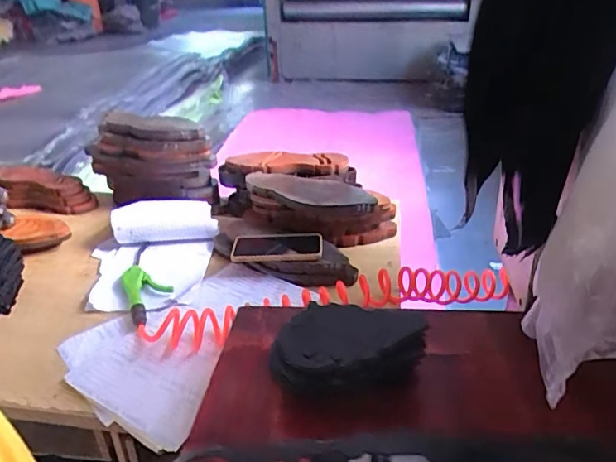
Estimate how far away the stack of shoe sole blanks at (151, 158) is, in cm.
109.4
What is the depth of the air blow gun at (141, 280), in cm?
88.5
